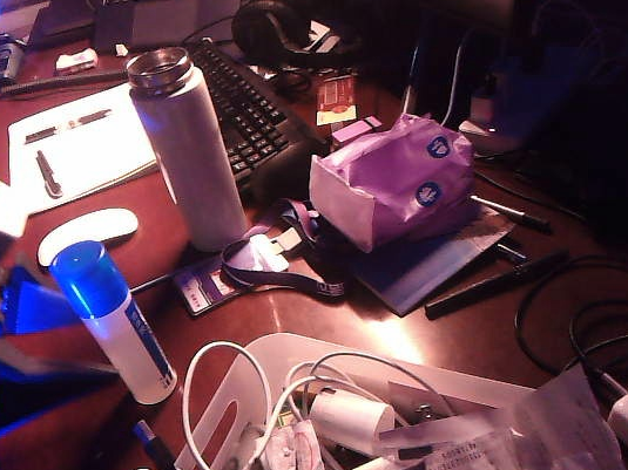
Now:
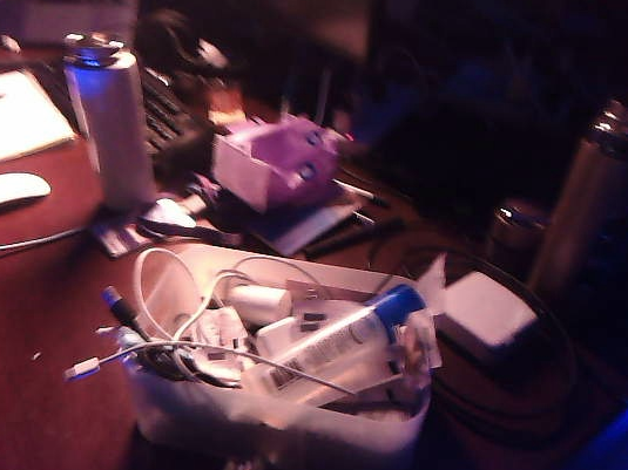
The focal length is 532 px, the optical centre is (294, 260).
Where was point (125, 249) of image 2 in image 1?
[207, 304]
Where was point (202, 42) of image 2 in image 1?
[313, 24]
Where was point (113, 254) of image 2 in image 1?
[194, 313]
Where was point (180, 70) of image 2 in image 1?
[284, 63]
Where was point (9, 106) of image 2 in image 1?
[111, 125]
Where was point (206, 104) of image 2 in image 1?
[315, 100]
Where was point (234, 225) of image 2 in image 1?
[336, 267]
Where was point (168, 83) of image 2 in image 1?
[272, 80]
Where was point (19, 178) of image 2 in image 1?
[107, 215]
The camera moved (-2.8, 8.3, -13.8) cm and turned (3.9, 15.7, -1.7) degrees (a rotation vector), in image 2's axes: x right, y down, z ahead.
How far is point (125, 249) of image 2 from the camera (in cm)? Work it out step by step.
In image 1: (207, 304)
Lens distortion: small
Corrected for the turn = (207, 304) rotated by (-3.9, -15.7, 1.7) degrees = (43, 341)
Shift in y = 341 - 249 = 92 px
Pixels from centre = 341 - 260 = 81 px
Depth = (focal length * move down - pixels from centre * move ahead) / shift = (532 * 8.3 - 81 * (-13.8)) / 92 = (4415.6 - (-1117.8)) / 92 = 5533.4 / 92 = 60.1 cm
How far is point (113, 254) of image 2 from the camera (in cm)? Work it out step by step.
In image 1: (194, 313)
Lens distortion: small
Corrected for the turn = (194, 313) rotated by (-3.9, -15.7, 1.7) degrees = (26, 351)
Shift in y = 351 - 254 = 97 px
Pixels from centre = 351 - 260 = 91 px
Depth = (focal length * move down - pixels from centre * move ahead) / shift = (532 * 8.3 - 91 * (-13.8)) / 97 = (4415.6 - (-1255.8)) / 97 = 5671.4 / 97 = 58.5 cm
